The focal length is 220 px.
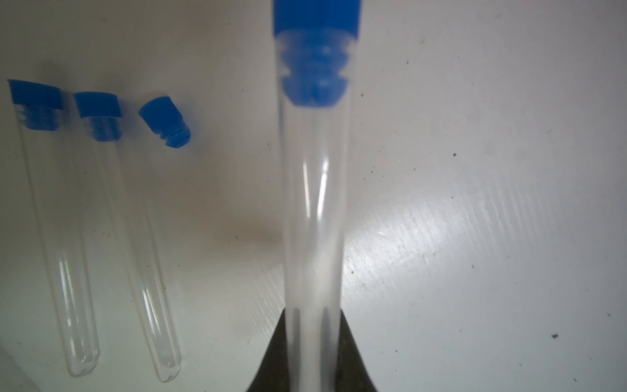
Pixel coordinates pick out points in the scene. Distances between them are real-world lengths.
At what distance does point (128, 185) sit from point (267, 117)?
3.44 inches

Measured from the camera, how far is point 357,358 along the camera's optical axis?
0.221 feet

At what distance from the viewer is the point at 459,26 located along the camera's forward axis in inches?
4.22

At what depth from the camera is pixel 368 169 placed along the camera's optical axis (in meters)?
0.121

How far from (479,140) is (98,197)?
21.5 centimetres

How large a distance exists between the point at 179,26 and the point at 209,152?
0.059 m

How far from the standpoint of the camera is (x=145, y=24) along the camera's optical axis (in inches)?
4.31

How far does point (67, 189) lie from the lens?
125mm

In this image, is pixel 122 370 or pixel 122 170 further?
pixel 122 370

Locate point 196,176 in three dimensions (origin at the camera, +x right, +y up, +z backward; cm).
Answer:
(-6.6, 1.0, -12.3)

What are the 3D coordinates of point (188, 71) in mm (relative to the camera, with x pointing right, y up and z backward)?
(-64, 60, -113)

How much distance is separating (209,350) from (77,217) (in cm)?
11.0

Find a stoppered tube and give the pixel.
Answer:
[313, 203]

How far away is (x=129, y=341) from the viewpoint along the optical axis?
143mm

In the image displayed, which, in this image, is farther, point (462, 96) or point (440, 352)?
point (440, 352)

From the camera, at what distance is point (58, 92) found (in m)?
0.114

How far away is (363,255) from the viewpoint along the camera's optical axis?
0.430 ft

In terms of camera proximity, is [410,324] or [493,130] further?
[410,324]
